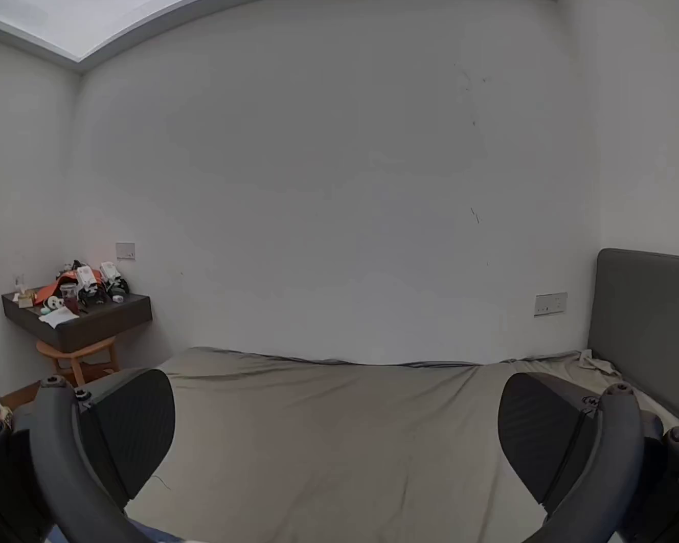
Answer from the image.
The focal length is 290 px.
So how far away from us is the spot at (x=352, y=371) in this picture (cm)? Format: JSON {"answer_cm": 120}
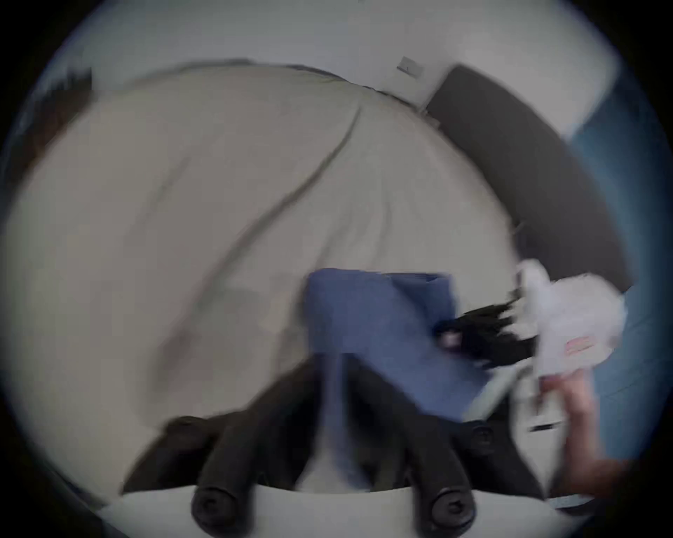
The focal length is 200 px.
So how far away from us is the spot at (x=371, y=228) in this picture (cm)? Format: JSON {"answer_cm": 27}
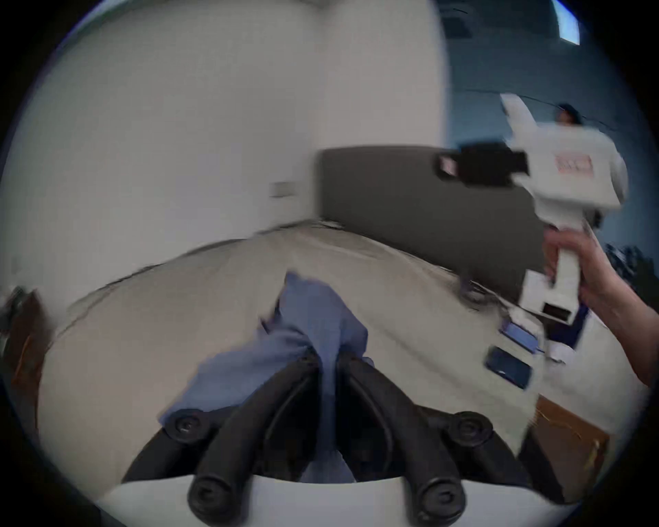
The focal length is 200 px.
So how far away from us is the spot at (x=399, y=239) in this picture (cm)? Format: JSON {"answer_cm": 90}
